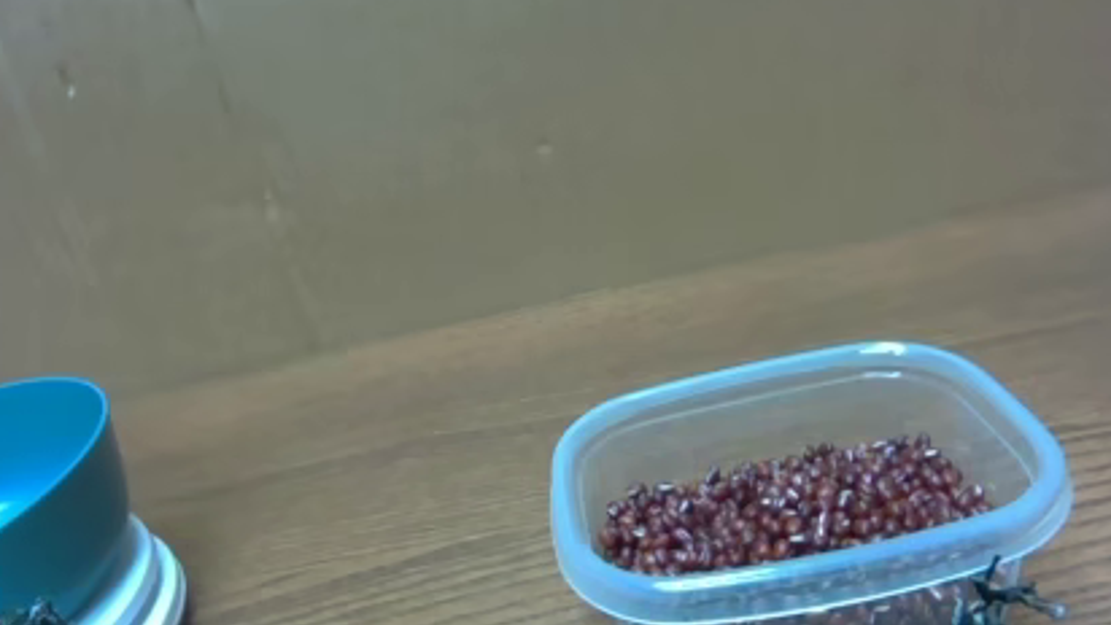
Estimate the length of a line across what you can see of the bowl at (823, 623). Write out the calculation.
True size ≈ 15.1 cm
Edges: (567, 579), (1065, 469)
Apparent size = √((1065 - 567)² + (579 - 469)²) = 510 px
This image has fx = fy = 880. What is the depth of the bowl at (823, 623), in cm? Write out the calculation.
Depth = focal length × true size / apparent size = 880 × 15.1 / 510 = 26.1 cm
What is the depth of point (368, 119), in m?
0.58
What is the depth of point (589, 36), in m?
0.55
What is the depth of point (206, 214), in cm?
60.5
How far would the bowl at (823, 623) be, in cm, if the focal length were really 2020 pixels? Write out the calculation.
Depth = focal length × true size / apparent size = 2020 × 15.1 / 510 = 59.8 cm
